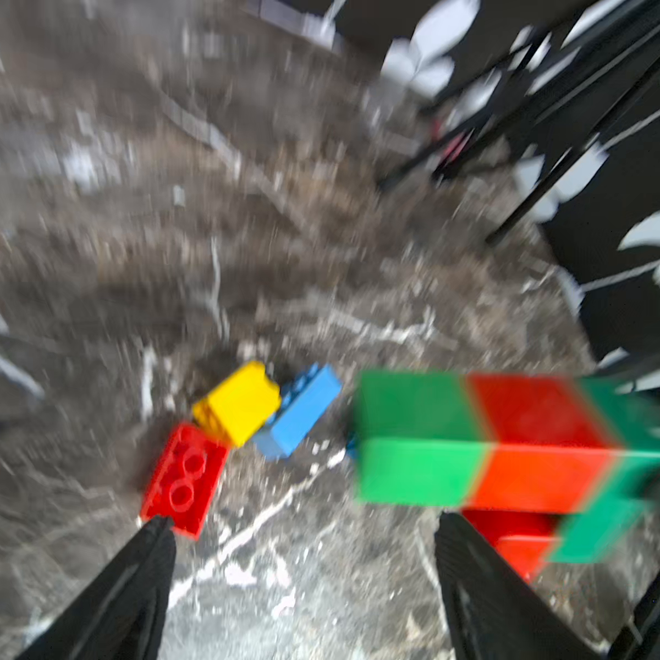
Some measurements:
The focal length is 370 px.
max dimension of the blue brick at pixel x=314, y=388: 71 millimetres
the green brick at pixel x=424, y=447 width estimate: 39 millimetres
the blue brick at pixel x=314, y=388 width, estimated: 26 millimetres
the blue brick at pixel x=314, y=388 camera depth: 254 millimetres
